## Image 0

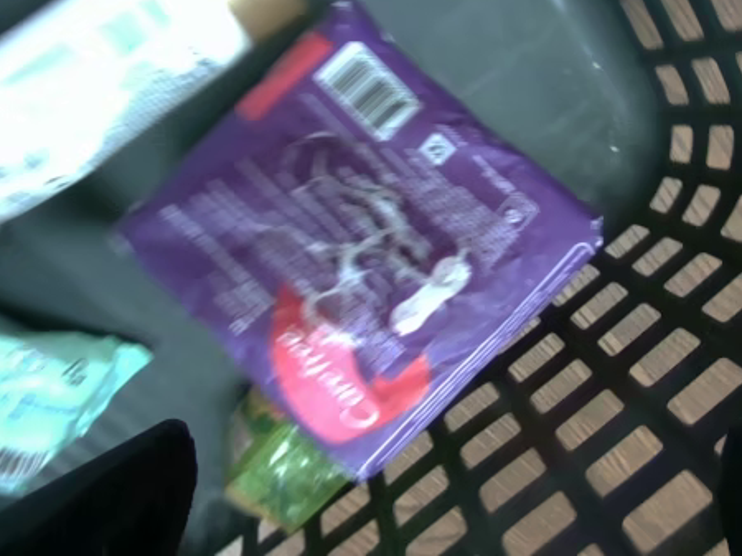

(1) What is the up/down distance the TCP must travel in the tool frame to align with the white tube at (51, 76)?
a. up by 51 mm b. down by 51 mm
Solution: a.
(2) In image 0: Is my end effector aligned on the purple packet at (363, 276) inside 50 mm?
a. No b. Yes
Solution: b.
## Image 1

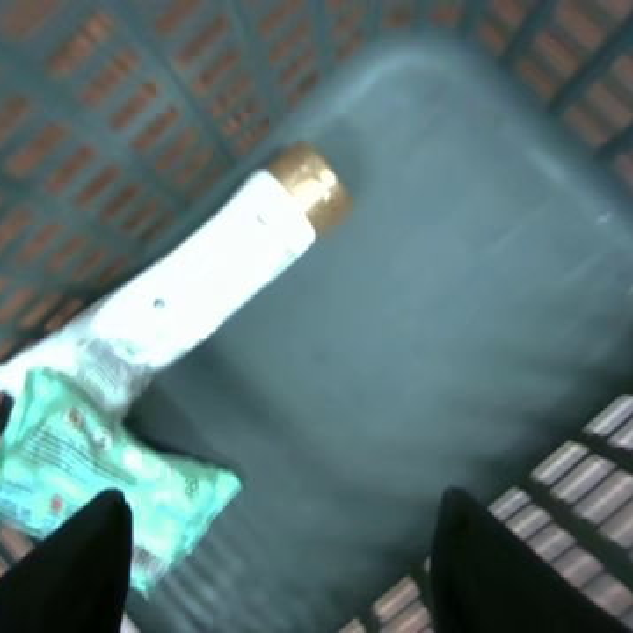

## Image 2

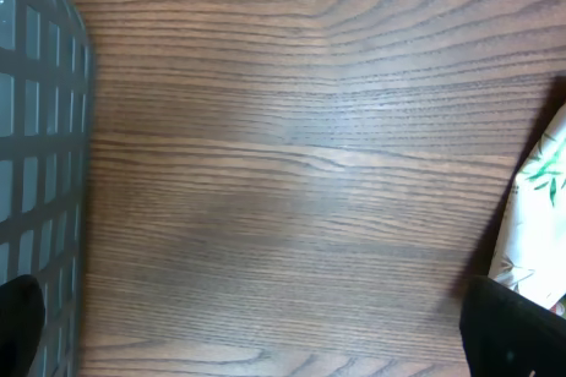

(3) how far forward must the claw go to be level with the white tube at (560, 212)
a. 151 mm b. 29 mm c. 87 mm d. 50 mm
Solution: a.
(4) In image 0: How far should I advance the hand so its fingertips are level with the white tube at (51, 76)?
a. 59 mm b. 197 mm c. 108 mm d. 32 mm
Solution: c.
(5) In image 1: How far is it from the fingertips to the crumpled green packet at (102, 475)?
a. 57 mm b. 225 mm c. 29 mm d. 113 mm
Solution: b.
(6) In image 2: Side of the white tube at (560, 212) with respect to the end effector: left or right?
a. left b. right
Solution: b.
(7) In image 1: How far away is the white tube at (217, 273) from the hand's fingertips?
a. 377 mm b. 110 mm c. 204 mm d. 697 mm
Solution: c.
